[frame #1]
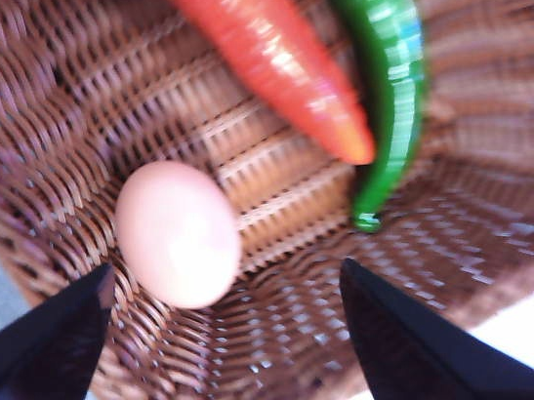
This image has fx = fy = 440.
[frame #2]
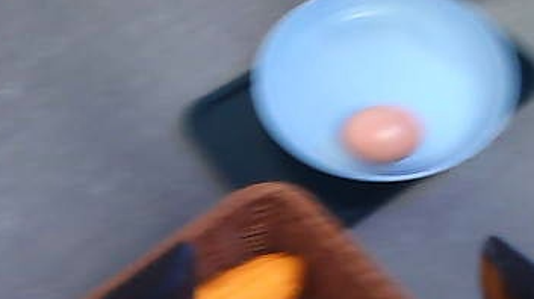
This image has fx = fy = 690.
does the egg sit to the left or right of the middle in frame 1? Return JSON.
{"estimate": "left"}
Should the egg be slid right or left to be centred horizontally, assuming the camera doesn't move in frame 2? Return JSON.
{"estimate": "left"}
